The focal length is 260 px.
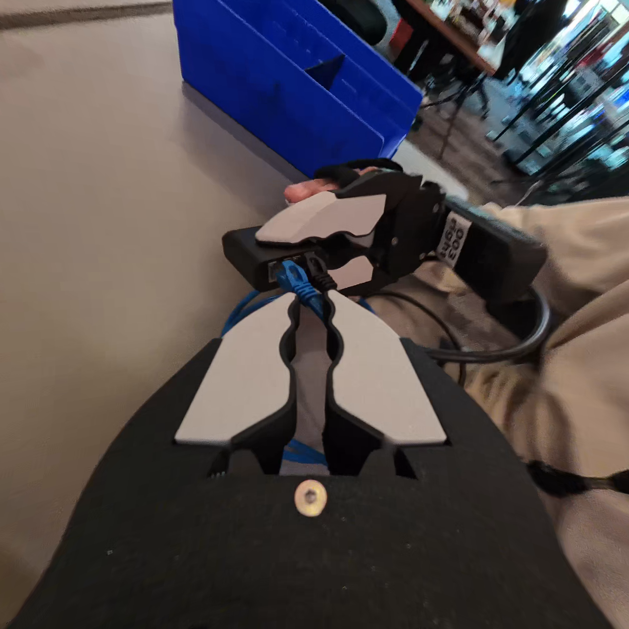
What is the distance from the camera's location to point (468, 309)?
1.288 feet

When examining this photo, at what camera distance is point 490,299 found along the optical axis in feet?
0.559

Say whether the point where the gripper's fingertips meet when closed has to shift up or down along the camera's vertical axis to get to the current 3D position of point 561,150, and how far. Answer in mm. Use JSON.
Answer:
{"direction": "up", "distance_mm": 1932}

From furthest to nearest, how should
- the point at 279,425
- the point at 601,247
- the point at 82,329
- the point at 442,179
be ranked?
the point at 442,179, the point at 601,247, the point at 82,329, the point at 279,425

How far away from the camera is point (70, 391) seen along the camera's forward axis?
6.88 inches

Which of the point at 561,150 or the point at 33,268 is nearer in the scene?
the point at 33,268

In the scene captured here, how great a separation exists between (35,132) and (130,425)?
0.330m

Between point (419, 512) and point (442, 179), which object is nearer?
point (419, 512)

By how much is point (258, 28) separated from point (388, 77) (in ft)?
0.710

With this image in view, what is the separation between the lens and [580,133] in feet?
9.499

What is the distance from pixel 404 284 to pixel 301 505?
338mm

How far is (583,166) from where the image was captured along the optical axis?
8.798 feet

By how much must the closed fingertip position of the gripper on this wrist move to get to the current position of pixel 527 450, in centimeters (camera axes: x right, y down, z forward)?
(24.7, 16.6, 16.1)

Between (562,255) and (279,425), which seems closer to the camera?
(279,425)

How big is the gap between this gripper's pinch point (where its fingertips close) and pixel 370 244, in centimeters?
10.9

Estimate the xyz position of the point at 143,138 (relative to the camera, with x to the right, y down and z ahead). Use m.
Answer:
(-0.183, -0.189, 0.284)

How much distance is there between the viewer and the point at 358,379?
0.079 meters

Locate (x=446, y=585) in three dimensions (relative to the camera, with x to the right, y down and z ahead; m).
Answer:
(0.020, 0.040, 0.039)

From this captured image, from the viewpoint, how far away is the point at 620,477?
23.4 centimetres

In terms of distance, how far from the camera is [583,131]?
2.842 m

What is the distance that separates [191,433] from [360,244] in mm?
195

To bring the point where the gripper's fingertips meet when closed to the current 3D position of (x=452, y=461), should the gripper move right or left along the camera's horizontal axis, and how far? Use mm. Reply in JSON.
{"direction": "right", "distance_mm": 32}

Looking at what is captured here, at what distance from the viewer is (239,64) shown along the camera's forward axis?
0.299 metres

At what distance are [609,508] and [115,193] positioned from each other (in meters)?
0.532

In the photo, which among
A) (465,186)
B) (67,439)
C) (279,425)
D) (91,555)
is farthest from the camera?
(465,186)

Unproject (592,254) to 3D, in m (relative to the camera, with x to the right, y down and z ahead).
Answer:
(0.330, -0.071, 0.313)

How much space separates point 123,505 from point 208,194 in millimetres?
300
